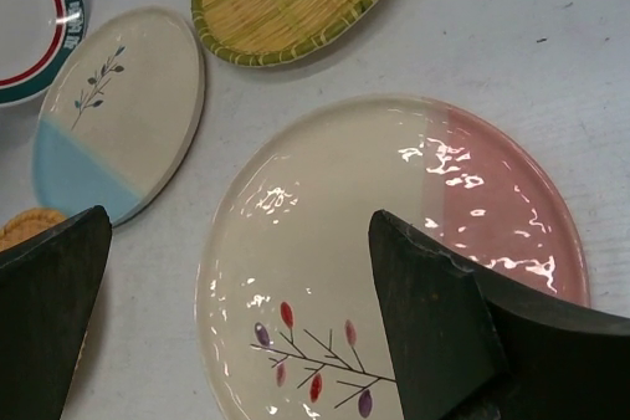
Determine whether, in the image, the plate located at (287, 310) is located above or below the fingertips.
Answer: below
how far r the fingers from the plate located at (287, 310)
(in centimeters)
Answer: 14.2 cm
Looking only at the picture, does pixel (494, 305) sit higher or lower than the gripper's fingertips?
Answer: lower
